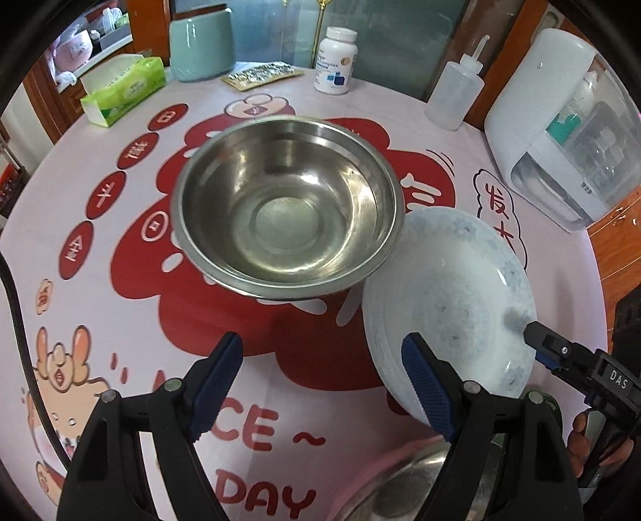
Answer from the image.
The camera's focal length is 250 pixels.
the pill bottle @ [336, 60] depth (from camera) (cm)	22.9
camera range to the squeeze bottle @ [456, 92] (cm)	23.5
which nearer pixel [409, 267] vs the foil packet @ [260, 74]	pixel [409, 267]
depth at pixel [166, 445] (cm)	4.5
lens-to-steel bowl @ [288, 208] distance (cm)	19.5
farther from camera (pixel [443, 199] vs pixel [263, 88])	pixel [263, 88]
